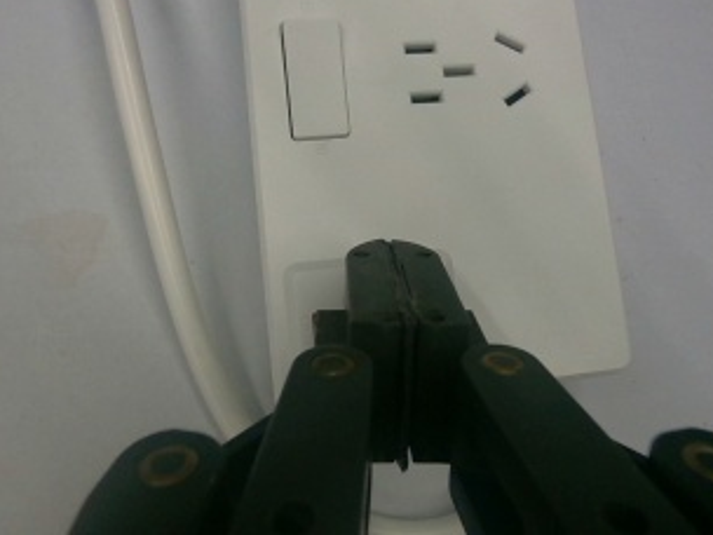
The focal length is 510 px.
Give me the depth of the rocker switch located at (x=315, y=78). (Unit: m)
0.120 meters
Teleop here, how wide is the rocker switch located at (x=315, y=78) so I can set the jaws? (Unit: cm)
1.3 centimeters
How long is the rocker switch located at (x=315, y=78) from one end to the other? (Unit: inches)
1.1 inches
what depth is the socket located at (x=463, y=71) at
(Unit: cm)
12.3 centimeters
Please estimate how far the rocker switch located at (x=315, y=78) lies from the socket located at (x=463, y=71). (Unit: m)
0.036 meters
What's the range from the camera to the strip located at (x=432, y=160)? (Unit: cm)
12.0 centimeters
